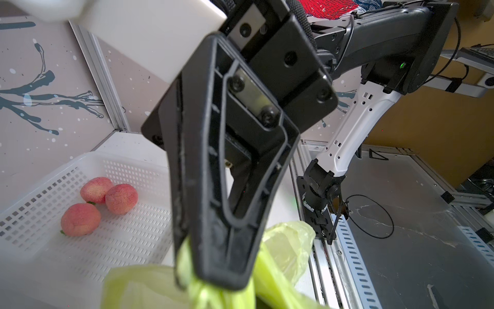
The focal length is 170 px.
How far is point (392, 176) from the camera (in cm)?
64.3
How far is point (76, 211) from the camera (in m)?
0.372
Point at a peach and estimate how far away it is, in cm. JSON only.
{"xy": [122, 196], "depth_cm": 41.7}
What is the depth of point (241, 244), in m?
0.055
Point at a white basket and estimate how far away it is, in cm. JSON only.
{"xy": [67, 268], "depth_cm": 35.1}
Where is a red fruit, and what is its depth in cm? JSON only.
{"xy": [95, 189], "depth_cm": 42.3}
